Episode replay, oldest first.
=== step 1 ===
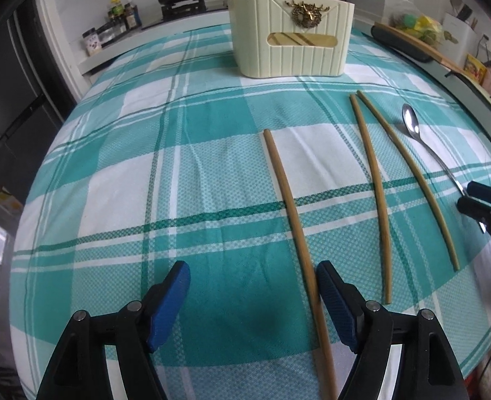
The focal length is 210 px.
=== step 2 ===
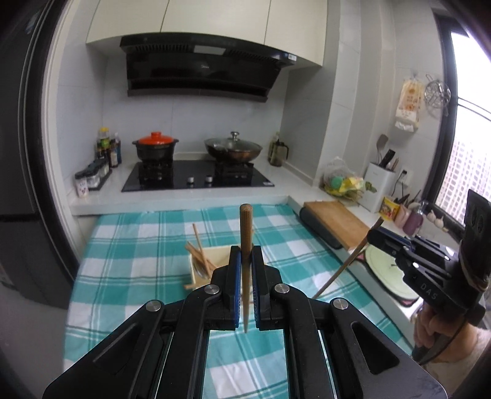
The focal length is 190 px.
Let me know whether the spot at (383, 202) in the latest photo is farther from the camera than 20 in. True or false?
true
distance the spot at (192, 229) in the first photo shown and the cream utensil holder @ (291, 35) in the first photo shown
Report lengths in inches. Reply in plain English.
Straight-line distance, the spot at (192, 229) in the first photo shown to the cream utensil holder @ (291, 35) in the first photo shown: 9.8 in.
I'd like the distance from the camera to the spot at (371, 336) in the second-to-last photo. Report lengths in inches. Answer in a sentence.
In camera coordinates, the spot at (371, 336) in the second-to-last photo has a depth of 2.0 in.
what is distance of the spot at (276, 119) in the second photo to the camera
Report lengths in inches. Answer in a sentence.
By my estimate, the spot at (276, 119) in the second photo is 50.6 in from the camera.
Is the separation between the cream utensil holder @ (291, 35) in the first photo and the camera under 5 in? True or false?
false
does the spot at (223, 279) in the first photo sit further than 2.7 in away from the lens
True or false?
true
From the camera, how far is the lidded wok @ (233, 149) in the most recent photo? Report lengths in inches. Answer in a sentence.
The z-distance from the camera to the lidded wok @ (233, 149) in the most recent photo is 35.2 in.
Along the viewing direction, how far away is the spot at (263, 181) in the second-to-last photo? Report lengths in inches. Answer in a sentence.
Looking through the camera, the spot at (263, 181) in the second-to-last photo is about 5.9 in away.
